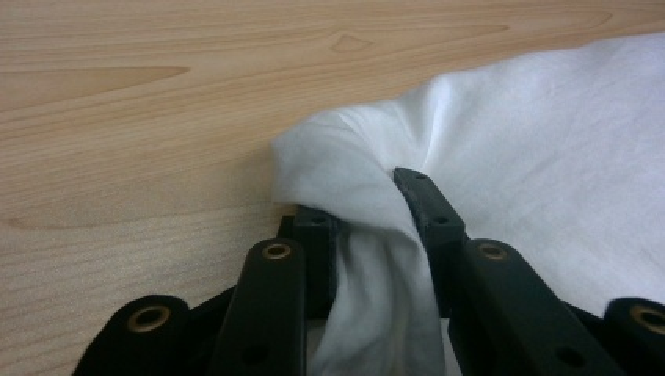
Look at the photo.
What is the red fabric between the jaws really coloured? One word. White
Point column 99, row 149 is how far from the camera? 112 millimeters.
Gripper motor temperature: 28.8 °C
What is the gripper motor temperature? The gripper motor temperature is 28.8 °C.
Looking at this photo, what's the depth of the white cloth @ column 551, row 157? 127 millimeters.
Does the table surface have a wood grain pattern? Yes, the table surface has a wood grain pattern.
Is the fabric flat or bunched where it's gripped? Bunched up
